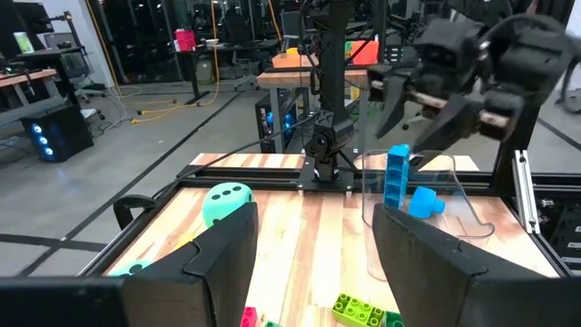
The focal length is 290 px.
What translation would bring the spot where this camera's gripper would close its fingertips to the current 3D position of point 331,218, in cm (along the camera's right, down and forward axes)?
(7.0, 8.6, 48.6)

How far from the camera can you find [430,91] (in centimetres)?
35.9

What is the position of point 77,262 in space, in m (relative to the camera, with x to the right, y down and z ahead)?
(-1.351, 0.602, 1.829)

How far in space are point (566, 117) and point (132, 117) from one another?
5590mm

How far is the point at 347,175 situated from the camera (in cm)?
68.6

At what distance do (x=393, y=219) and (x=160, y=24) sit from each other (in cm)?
600.2

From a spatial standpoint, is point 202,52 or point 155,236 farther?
point 202,52

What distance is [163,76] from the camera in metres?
5.454

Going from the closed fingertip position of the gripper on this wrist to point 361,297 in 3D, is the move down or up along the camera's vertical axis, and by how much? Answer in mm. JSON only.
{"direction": "down", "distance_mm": 174}

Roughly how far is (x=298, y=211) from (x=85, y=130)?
12.579ft

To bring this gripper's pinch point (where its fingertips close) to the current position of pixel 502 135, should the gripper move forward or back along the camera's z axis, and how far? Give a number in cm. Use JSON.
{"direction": "forward", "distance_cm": 20.8}

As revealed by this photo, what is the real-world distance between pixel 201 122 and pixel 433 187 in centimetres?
376.6

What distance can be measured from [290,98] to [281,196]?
6.790 feet

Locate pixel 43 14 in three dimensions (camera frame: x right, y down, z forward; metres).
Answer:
(-3.228, -1.959, 3.772)

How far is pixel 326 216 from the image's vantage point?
0.603 metres

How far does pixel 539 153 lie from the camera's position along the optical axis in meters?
2.563

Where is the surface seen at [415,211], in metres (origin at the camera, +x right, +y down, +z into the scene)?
(0.237, 0.087, 0.566)

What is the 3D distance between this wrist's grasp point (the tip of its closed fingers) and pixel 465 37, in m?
0.302

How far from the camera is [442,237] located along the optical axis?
7.6cm

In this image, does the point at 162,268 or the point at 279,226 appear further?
the point at 279,226

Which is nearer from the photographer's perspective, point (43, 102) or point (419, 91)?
point (419, 91)

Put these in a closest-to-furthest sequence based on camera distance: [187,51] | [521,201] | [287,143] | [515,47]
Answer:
[515,47], [521,201], [287,143], [187,51]

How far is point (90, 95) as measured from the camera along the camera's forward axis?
17.338 ft

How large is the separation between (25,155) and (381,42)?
4.138 m

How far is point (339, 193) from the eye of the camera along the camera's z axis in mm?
669

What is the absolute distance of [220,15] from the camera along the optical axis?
461.7 cm

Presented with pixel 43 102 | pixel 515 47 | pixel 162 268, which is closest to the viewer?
pixel 162 268
